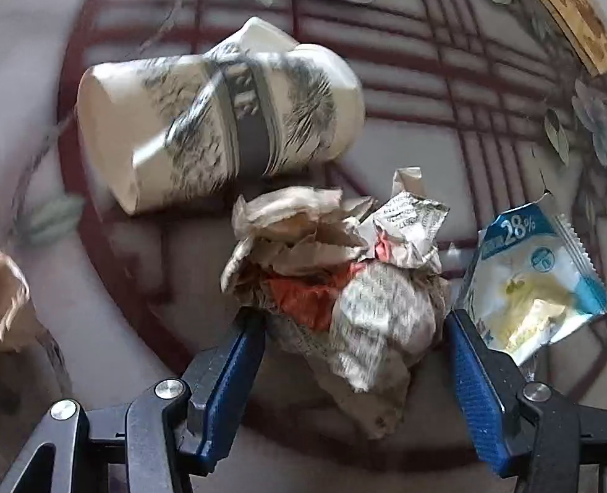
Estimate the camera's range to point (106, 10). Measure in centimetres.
14.1 cm
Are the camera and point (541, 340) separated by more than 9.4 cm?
Yes
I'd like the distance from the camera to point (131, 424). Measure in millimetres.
69 mm
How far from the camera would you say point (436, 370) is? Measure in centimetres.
15.9 cm
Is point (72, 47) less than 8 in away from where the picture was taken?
Yes
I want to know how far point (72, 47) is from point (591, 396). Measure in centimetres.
36.1 cm
